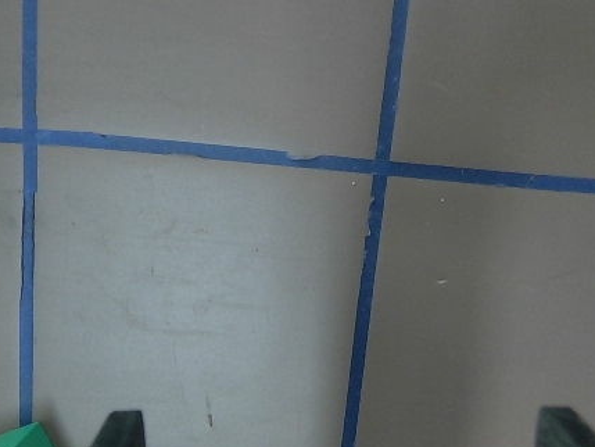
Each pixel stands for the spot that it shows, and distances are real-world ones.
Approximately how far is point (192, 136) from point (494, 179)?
200 mm

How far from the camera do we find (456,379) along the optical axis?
44.7 cm

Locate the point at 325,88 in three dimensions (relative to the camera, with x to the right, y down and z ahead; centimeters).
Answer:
(1.8, -8.7, 42.4)

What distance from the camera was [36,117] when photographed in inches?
17.05

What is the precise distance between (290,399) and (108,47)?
266 mm

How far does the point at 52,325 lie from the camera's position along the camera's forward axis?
17.79 inches

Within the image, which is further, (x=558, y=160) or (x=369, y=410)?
(x=369, y=410)

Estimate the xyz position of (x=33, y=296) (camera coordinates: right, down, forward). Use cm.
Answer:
(-18.4, 5.1, 44.9)

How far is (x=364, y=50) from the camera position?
0.420 meters

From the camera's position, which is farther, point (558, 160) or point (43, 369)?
point (43, 369)

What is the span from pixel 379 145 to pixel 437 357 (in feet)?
0.496

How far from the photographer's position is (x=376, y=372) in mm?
448

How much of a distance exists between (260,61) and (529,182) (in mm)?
191

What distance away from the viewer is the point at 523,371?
44.4 centimetres

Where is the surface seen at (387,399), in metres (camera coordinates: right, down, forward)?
(0.063, 0.123, 0.450)

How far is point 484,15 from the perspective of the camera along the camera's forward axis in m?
0.415

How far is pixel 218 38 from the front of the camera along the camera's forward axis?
0.422 meters

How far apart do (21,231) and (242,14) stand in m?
0.207

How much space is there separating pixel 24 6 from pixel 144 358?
0.246 meters

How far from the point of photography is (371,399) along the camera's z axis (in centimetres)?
45.1
